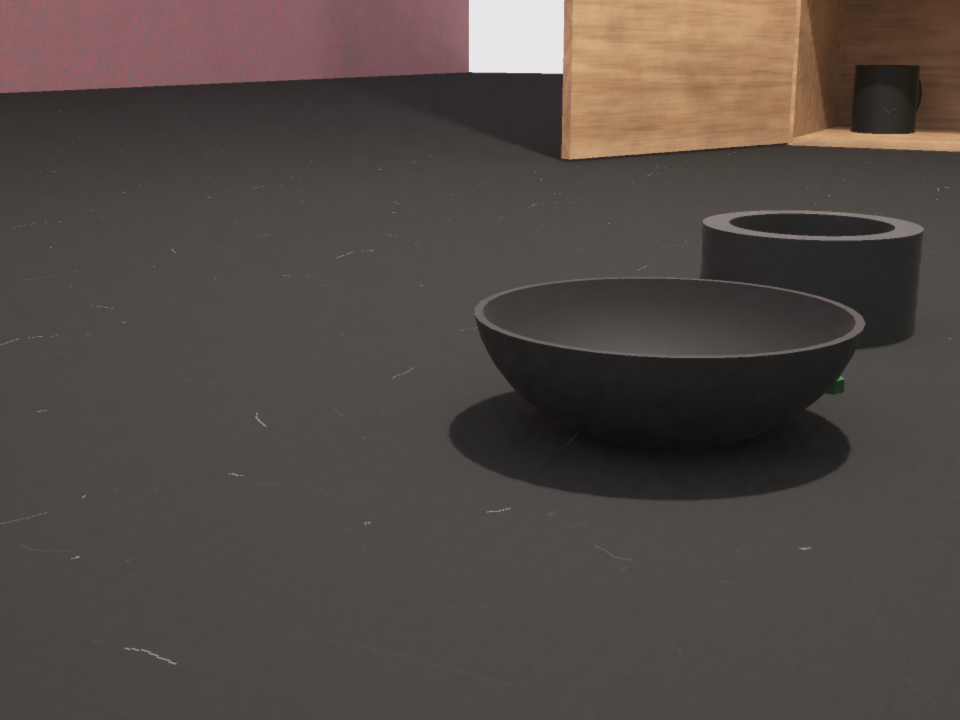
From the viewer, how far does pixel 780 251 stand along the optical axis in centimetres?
55.7

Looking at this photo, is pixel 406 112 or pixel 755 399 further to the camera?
pixel 406 112

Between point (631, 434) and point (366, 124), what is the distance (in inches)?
67.07

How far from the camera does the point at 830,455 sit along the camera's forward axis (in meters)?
0.42

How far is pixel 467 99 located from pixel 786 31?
137.9cm

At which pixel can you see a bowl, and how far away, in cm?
(667, 384), 38.0 cm

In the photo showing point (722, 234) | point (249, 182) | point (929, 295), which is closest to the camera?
point (722, 234)

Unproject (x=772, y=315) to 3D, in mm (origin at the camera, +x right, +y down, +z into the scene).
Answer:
(110, -17, 479)

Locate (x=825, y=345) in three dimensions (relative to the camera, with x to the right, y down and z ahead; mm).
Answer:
(106, -4, 390)

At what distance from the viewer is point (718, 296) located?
0.49 metres

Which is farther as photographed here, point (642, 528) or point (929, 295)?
point (929, 295)

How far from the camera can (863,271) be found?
21.81 inches

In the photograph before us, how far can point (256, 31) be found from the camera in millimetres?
4091

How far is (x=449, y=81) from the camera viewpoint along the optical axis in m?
4.17

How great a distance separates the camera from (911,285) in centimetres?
57.3

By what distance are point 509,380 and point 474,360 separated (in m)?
0.12

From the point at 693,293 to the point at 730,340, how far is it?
0.03 m

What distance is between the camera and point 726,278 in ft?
1.90
